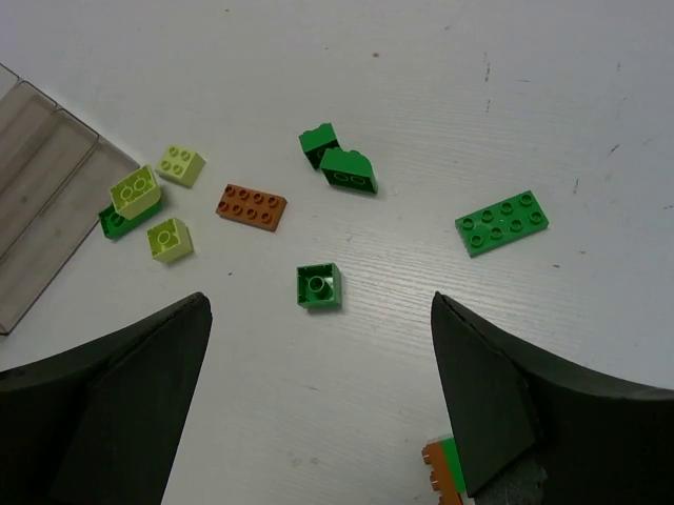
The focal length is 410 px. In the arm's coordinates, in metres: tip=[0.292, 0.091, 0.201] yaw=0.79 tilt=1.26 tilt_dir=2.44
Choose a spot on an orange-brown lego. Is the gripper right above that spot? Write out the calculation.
Orange-brown lego: at (244, 205)
Spot straight below the gripper: (390, 363)
Error right in the image ≈ -0.129 m
Error up in the image ≈ 0.146 m
Image right, in the arm's axes = (cos(yaw), sin(yaw)) = (cos(0.79), sin(0.79)) = (0.704, 0.710)
Image up, in the arm's axes = (-sin(yaw), cos(yaw)) = (-0.710, 0.704)
Move = error right × image right + error up × image up = -0.129 × (0.704, 0.710) + 0.146 × (-0.710, 0.704) = (-0.194, 0.011) m
New position = tip + move = (0.292, 0.091) + (-0.194, 0.011) = (0.098, 0.102) m
Distance to move = √((-0.194)² + 0.011²) = 0.194 m
Lined up (within 0.02 m)? 0.194 ≥ 0.02, so no
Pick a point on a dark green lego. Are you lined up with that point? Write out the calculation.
Dark green lego: at (319, 281)
Spot straight below the gripper: (390, 363)
Error right in the image ≈ -0.053 m
Error up in the image ≈ 0.065 m
Image right, in the arm's axes = (cos(yaw), sin(yaw)) = (cos(0.79), sin(0.79)) = (0.704, 0.710)
Image up, in the arm's axes = (-sin(yaw), cos(yaw)) = (-0.710, 0.704)
Move = error right × image right + error up × image up = -0.053 × (0.704, 0.710) + 0.065 × (-0.710, 0.704) = (-0.083, 0.008) m
New position = tip + move = (0.292, 0.091) + (-0.083, 0.008) = (0.209, 0.099) m
Distance to move = √((-0.083)² + 0.008²) = 0.083 m
Lined up (within 0.02 m)? 0.083 ≥ 0.02, so no
